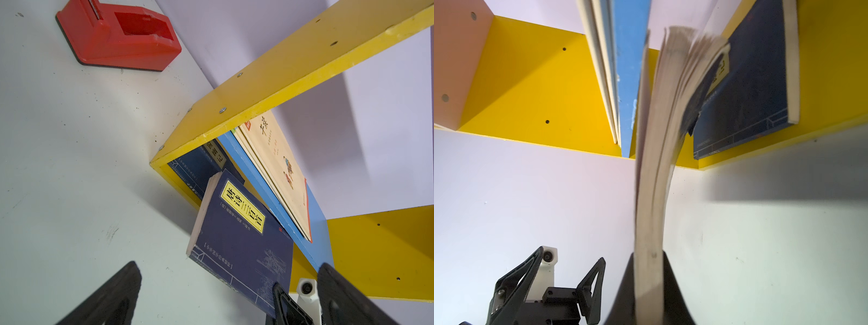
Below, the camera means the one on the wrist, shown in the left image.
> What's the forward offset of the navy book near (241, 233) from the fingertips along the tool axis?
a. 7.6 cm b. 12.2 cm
b
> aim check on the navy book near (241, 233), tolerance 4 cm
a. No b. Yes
a
